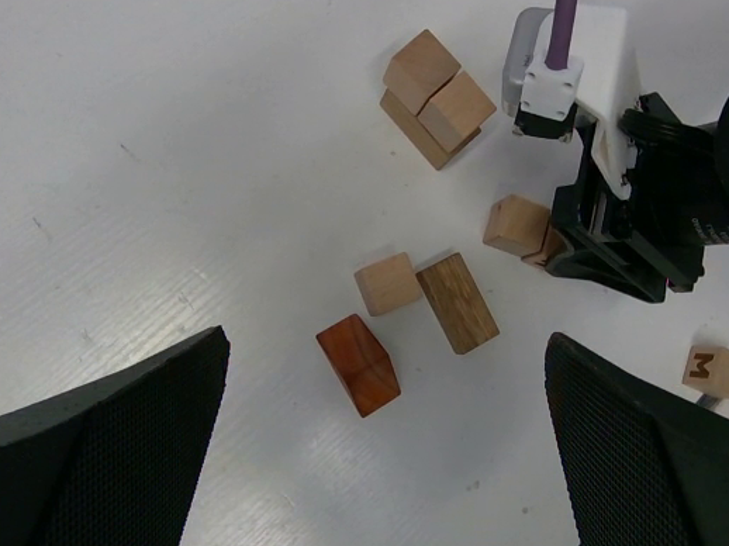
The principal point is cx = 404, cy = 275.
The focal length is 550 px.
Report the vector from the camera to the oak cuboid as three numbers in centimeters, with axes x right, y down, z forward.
3.5, 1.8, 35.2
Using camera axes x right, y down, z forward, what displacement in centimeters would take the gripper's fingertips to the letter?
22.3, 5.0, 23.1
